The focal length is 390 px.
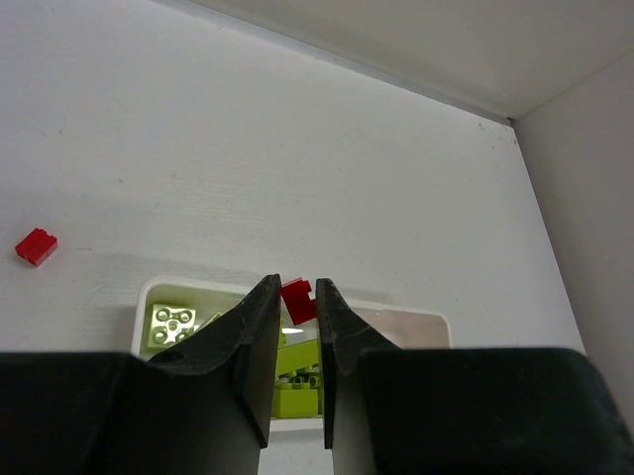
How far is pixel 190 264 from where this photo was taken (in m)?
0.330

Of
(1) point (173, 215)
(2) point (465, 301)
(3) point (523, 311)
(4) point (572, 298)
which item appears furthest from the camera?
(4) point (572, 298)

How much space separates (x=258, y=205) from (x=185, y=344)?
308mm

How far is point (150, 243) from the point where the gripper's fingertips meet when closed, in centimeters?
21.5

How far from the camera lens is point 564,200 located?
2.305ft

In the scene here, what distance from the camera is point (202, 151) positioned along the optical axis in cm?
37.1

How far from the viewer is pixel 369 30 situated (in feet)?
1.693

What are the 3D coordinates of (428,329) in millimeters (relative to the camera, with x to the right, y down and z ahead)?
(112, 88, 396)

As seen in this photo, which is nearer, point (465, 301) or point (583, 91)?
point (465, 301)

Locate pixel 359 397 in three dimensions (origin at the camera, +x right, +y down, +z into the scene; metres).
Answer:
(0.004, 0.017, 0.042)

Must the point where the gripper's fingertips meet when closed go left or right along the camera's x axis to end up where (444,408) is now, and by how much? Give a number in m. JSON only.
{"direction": "right", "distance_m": 0.016}

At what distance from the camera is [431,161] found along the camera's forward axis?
1.849 feet

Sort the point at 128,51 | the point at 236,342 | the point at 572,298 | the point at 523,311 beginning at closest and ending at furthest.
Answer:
1. the point at 236,342
2. the point at 128,51
3. the point at 523,311
4. the point at 572,298

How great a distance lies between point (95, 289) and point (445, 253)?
40.3 cm

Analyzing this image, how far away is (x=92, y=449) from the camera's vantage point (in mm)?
29

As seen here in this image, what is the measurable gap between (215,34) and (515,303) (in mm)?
532

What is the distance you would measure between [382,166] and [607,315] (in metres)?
0.468

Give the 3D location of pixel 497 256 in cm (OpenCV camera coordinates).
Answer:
(26.7, 2.1, 57.5)

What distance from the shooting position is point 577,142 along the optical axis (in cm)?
68.9

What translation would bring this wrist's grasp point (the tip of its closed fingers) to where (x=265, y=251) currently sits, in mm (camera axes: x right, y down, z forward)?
(-45, -8, 223)

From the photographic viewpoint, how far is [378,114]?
21.06 inches

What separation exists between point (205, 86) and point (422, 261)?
0.320 meters

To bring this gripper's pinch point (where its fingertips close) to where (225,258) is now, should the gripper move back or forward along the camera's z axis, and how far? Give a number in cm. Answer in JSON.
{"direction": "forward", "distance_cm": 19.9}

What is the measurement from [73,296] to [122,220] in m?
0.069

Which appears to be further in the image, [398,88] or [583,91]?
[583,91]

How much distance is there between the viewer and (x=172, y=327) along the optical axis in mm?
284

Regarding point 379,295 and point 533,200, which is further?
point 533,200
